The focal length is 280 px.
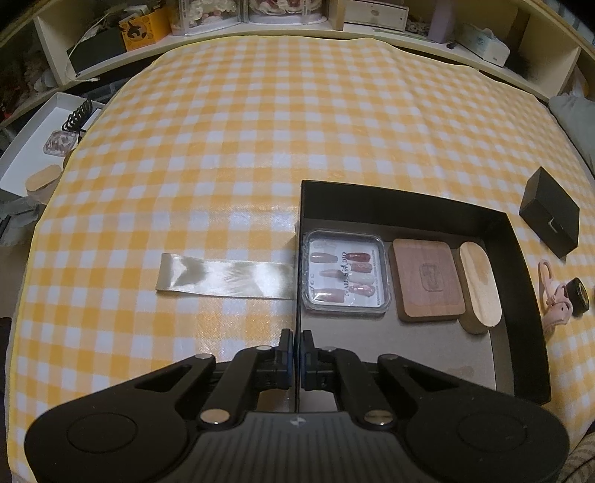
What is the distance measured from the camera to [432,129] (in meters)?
0.33

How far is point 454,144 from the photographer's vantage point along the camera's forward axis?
0.32m

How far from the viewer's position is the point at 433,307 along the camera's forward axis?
211 millimetres

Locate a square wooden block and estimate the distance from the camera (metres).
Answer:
(428,283), 0.220 metres

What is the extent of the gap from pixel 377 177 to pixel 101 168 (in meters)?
0.33

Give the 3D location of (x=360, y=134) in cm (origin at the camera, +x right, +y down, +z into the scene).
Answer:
(7.8, -16.9, 30.6)

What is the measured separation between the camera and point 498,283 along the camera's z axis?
222mm

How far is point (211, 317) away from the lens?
211mm

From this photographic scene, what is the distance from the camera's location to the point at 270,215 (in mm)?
253

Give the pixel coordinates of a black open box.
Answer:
(518, 267)

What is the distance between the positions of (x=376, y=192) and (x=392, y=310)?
0.320 ft

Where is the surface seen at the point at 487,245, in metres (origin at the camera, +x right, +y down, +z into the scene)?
(0.196, -0.027, 0.237)

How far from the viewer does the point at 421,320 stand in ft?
0.70

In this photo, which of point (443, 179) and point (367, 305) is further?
point (443, 179)

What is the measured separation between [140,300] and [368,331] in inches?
7.52

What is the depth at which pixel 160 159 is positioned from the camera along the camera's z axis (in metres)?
0.27

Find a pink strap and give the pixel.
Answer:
(554, 297)

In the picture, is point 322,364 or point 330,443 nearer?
point 330,443

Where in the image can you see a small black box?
(551,220)

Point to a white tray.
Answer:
[33, 144]

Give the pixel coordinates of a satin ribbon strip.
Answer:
(227, 280)

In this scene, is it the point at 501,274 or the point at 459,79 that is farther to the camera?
the point at 459,79

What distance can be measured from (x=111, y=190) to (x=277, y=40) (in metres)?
0.42
